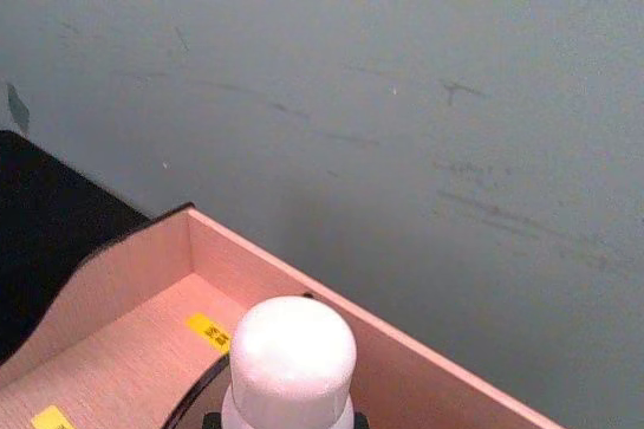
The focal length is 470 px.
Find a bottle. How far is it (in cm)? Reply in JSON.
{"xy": [287, 404], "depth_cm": 11.6}
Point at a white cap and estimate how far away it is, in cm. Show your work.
Location: (293, 345)
Opposite edges: (232, 368), (352, 368)
Size in the image = 352 − 232 = 120 px
Real size ≈ 3.1 cm
Depth = focal length × real size ÷ size in the image = 470 × 3.1 ÷ 120 = 12.1 cm
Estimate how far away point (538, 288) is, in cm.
26.8
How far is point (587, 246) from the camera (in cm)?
23.8
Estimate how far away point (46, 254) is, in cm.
49.2
